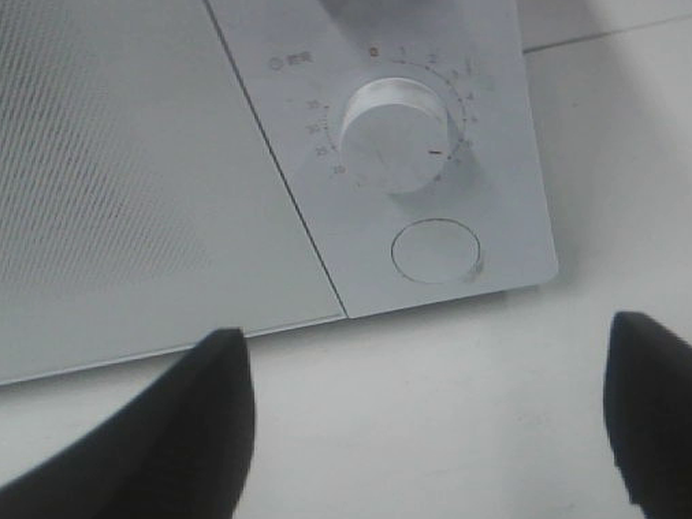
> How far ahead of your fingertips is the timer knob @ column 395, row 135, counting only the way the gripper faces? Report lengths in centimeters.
~11.4 centimeters
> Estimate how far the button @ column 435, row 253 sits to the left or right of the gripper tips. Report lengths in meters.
right by 0.011 meters
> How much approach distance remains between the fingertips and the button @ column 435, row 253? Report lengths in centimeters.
~14.6 centimeters
